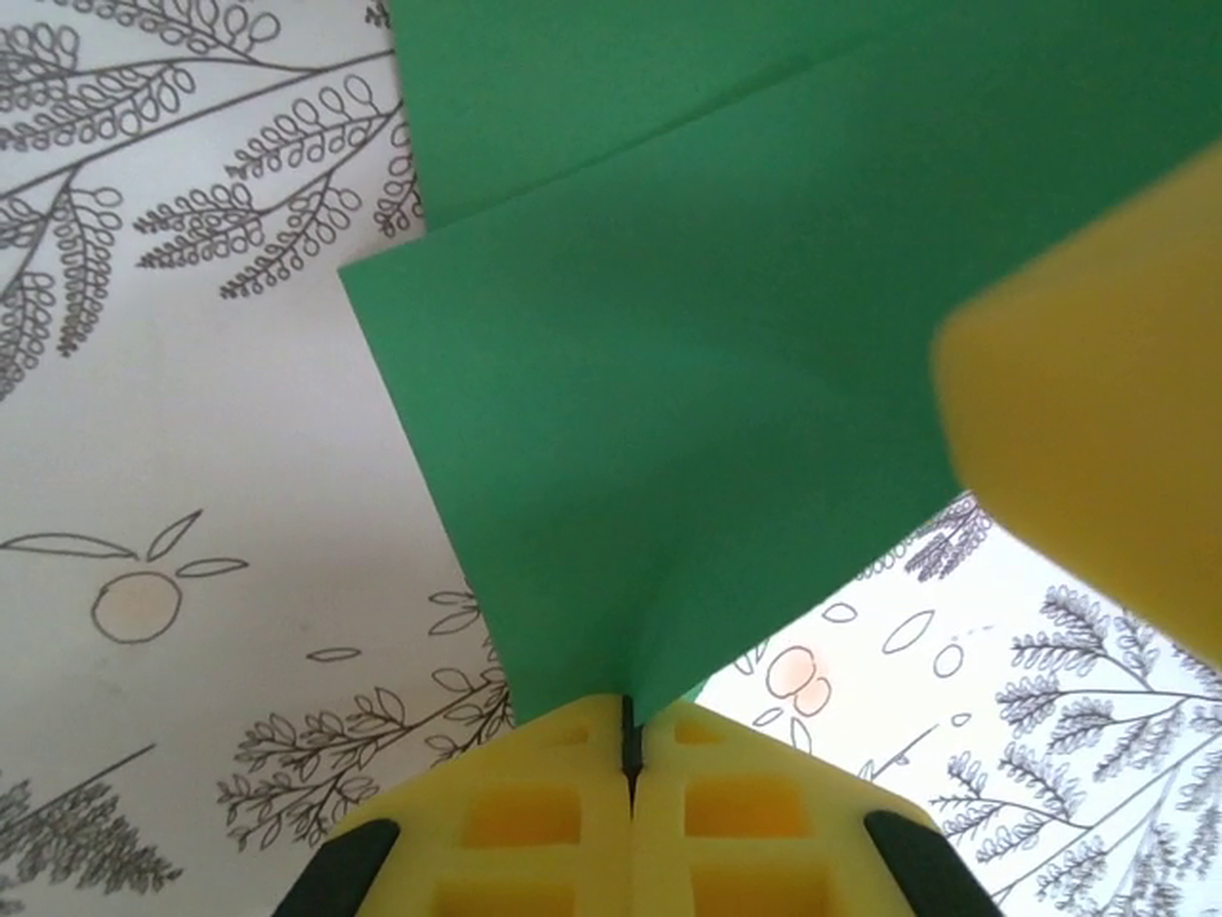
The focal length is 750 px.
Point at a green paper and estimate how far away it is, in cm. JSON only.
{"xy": [655, 371], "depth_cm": 9.7}
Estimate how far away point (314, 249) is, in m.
0.08
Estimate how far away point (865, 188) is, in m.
0.10
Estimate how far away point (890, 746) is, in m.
0.12
